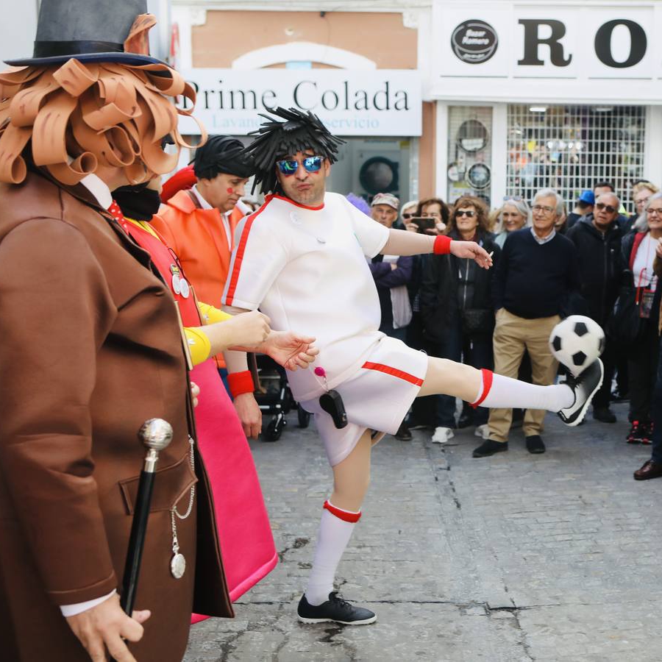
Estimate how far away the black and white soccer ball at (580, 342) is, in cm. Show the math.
Endpoints: (557, 360), (598, 323)
Actual span: about 24.6 cm
Apparent span = sqrt((598 - 557)^2 + (360 - 323)^2) = 55 px
Focal length: about 1050 px
Distance from the camera = focal length * actual span / apparent span = 1050 * 24.6 / 55 = 469.6 cm
